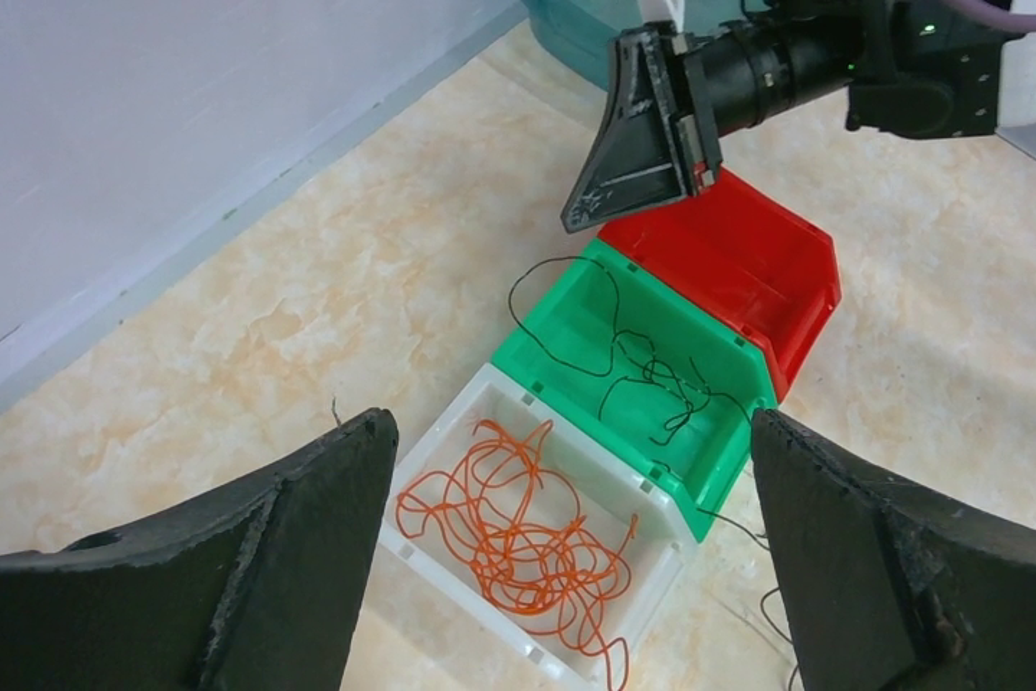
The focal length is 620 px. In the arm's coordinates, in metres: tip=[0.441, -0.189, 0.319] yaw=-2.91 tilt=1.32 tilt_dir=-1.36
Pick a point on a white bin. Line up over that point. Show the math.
White bin: pixel (618, 495)
Going straight down, the gripper lands at: (533, 567)
Offset right in the image ≈ 0.051 m
Offset up in the image ≈ 0.039 m
Image right, in the arm's axes = (cos(yaw), sin(yaw)) = (cos(-2.91), sin(-2.91)) = (-0.973, -0.230)
Image up, in the arm's axes = (-sin(yaw), cos(yaw)) = (0.230, -0.973)
Move = offset right × image right + offset up × image up = 0.051 × (-0.973, -0.230) + 0.039 × (0.230, -0.973) = (-0.041, -0.050) m
New position = tip + move = (0.441, -0.189) + (-0.041, -0.050) = (0.400, -0.239) m
Distance to move = √((-0.041)² + (-0.050)²) = 0.065 m
Lined up already (within 0.02 m)? 0.065 ≥ 0.02, so no
